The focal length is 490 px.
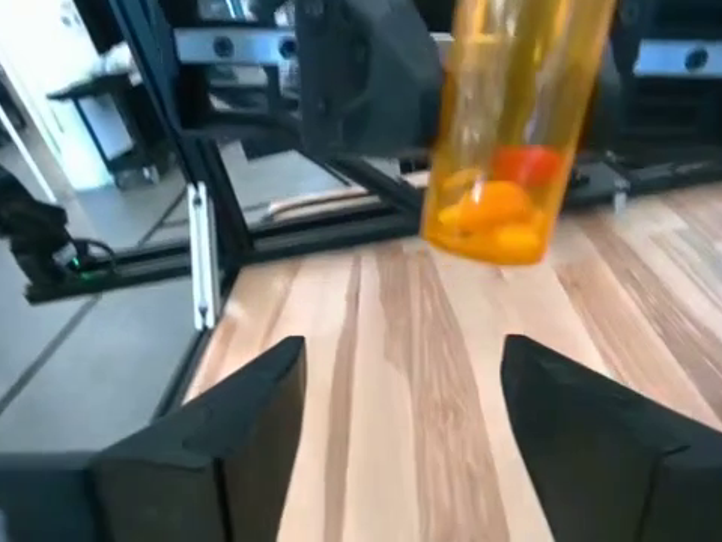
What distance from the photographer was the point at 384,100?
10.0cm

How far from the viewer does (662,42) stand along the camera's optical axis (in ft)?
0.46

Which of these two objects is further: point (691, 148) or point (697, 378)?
point (697, 378)

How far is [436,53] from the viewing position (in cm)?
8.9

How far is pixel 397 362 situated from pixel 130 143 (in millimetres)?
3988

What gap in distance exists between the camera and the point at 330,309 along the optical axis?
0.46 meters

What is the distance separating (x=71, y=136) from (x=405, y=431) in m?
4.28

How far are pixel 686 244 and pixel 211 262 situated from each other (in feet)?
1.46

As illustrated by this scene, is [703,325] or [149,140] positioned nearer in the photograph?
[703,325]

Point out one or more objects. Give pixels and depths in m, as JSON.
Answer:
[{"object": "held bottle", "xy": [513, 136], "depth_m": 0.073}]

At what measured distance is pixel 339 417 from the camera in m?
0.34

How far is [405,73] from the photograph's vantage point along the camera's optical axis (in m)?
0.09

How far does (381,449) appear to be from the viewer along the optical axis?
31.3 centimetres

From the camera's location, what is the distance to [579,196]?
1.634ft

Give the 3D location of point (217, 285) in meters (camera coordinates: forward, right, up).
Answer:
(0.499, -0.148, -0.015)

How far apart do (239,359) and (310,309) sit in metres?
0.08

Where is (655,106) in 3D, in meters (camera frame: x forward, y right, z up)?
(0.153, 0.093, 0.052)

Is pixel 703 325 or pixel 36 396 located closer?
pixel 703 325
